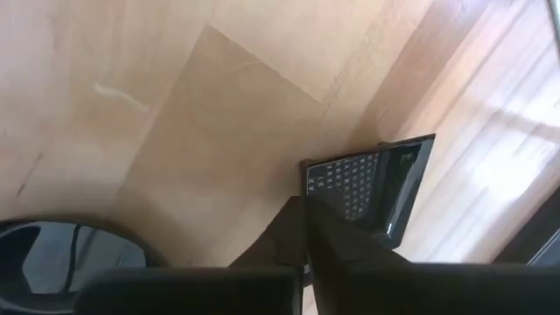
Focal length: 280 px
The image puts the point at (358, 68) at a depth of 0.107 m.
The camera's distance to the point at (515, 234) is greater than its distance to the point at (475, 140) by 0.107 m.
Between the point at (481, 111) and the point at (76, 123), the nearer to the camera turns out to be the point at (76, 123).
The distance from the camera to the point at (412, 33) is 0.111 m.
